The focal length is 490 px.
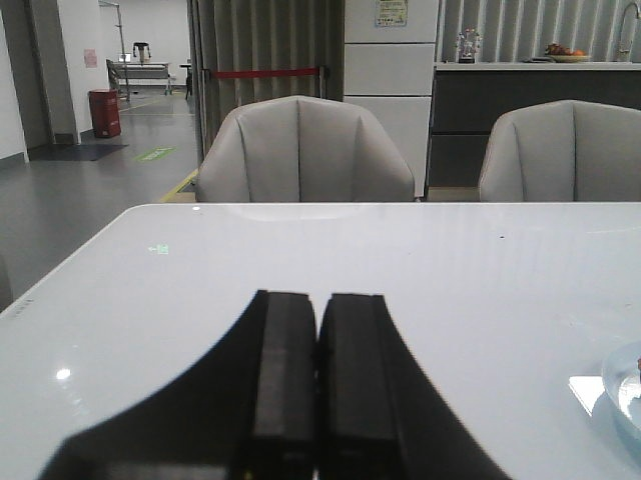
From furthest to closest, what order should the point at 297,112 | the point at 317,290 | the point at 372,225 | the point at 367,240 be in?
the point at 297,112
the point at 372,225
the point at 367,240
the point at 317,290

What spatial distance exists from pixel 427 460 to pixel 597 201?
117.6cm

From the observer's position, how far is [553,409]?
38.8cm

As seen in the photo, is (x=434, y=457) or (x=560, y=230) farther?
(x=560, y=230)

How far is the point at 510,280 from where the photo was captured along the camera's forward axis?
606 millimetres

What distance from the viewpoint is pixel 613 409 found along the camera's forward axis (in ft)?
1.213

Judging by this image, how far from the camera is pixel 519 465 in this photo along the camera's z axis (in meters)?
0.336

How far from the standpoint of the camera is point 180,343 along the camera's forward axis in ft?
1.565

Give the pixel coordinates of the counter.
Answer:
(401, 251)

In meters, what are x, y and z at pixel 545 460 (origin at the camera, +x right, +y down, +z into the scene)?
(0.153, 0.167, 0.339)

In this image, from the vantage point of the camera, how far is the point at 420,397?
0.265 feet

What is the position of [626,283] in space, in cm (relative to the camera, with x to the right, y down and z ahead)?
(36.9, 8.0, 60.0)

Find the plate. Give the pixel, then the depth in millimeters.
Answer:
(623,384), 414 millimeters

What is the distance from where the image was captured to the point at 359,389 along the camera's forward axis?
0.082 m

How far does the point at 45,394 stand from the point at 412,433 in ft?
1.399

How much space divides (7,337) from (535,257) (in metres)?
0.635

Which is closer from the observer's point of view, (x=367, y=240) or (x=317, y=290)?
(x=317, y=290)

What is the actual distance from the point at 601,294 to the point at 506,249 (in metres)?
0.153

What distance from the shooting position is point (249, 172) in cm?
114.9
